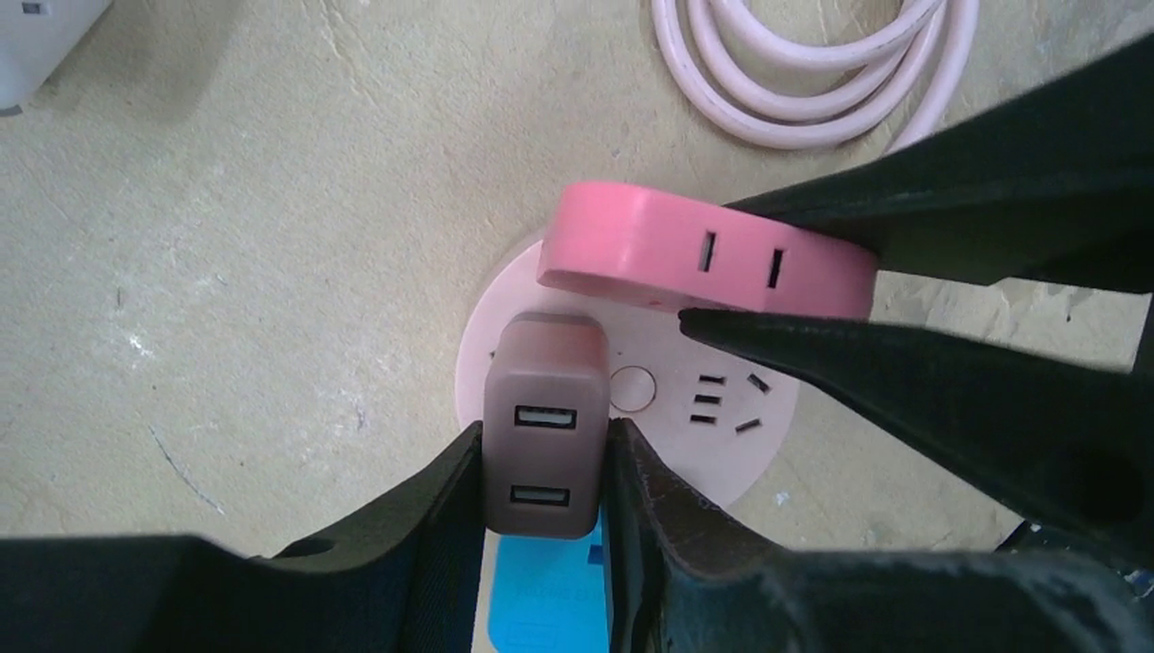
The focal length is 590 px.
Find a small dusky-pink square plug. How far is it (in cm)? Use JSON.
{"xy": [546, 381], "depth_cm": 11.7}
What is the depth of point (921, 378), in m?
0.075
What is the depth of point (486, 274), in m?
0.184
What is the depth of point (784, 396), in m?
0.172
